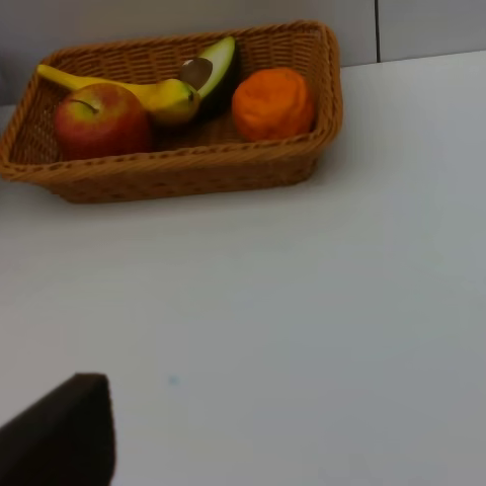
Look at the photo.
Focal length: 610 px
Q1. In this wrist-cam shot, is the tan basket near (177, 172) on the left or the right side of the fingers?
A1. left

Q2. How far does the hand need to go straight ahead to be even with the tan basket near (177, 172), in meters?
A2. 0.391

